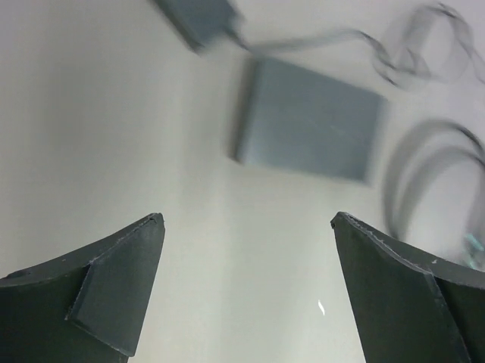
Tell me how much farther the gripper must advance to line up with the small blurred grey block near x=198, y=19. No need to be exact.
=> 17 cm.
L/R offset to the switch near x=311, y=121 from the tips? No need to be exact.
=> Right 6 cm.
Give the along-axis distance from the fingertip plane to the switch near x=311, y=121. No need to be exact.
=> 16 cm.
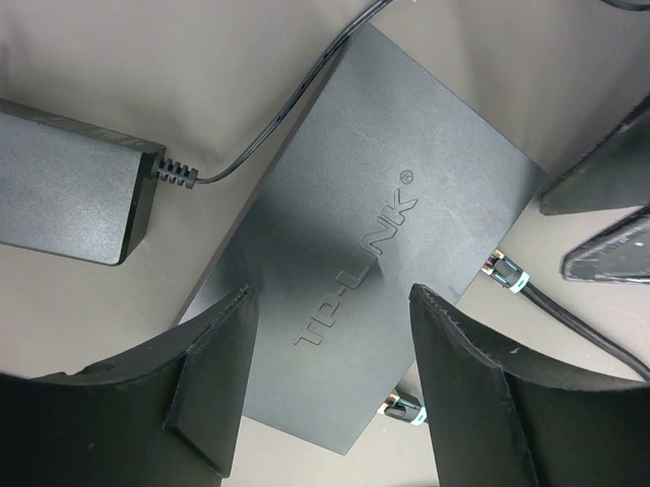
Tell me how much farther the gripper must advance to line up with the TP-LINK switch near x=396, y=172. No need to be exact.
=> 4 cm.
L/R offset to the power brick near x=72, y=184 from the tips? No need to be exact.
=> Left 8 cm.
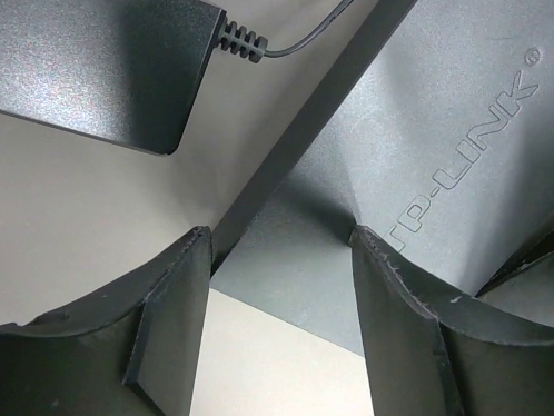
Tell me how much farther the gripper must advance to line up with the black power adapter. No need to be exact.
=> 1 cm.
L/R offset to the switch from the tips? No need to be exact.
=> Right 6 cm.
